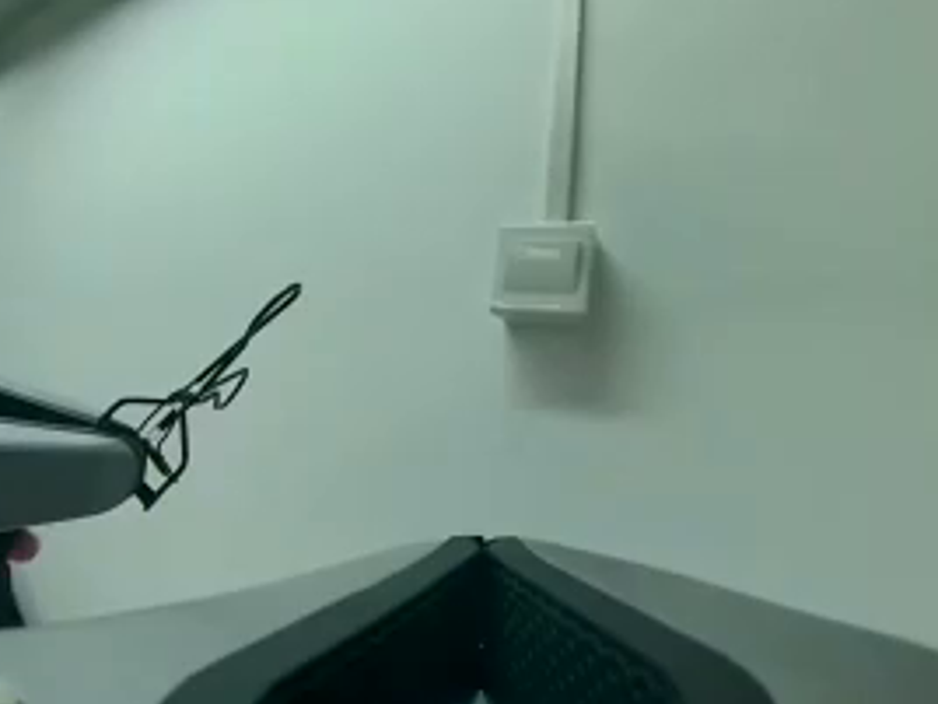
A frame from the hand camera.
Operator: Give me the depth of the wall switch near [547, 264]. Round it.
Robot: about 44cm
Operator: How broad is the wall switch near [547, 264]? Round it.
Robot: about 8cm
